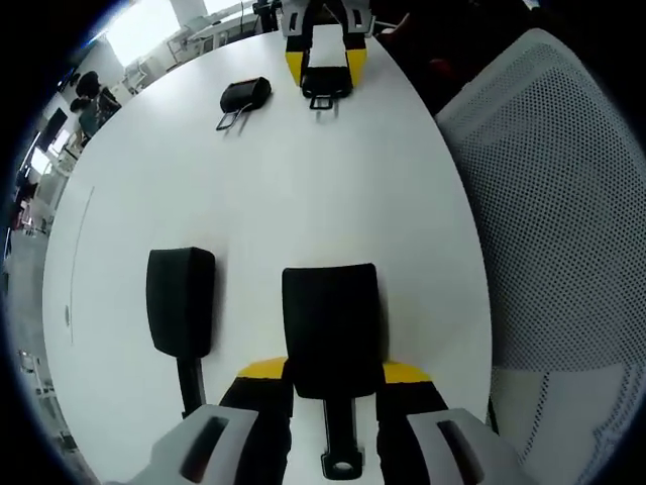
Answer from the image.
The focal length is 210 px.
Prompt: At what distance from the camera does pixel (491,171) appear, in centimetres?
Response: approx. 14.1 cm

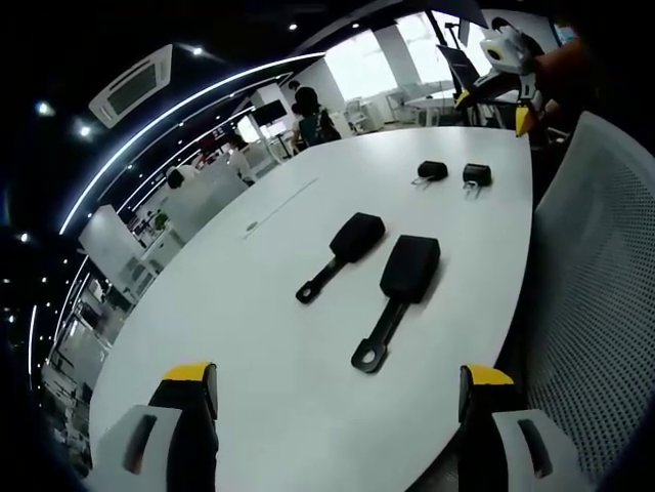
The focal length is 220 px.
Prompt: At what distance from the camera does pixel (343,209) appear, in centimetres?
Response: approx. 40.9 cm

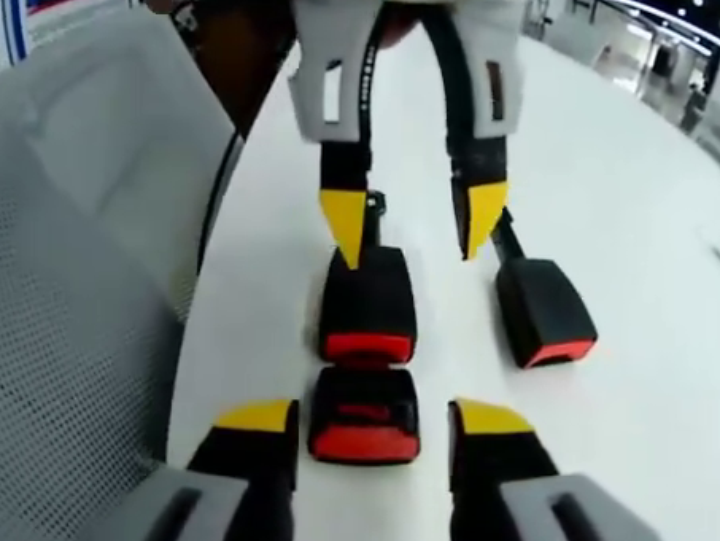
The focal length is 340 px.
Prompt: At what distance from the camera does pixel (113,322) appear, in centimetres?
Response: approx. 16.0 cm

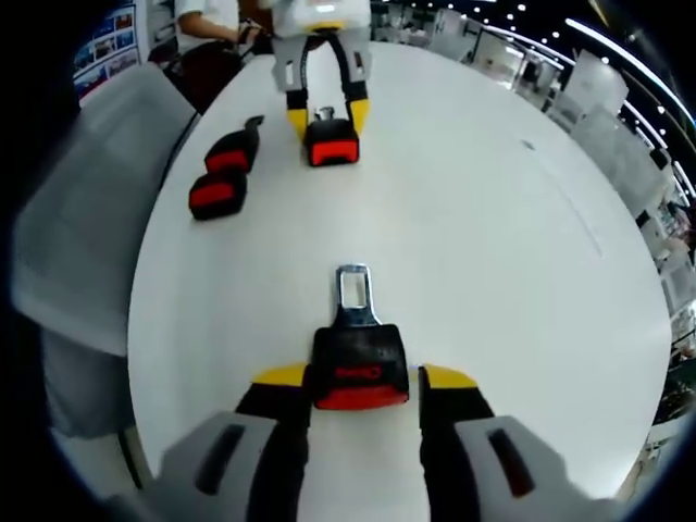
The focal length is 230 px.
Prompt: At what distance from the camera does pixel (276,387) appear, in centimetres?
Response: approx. 8.1 cm

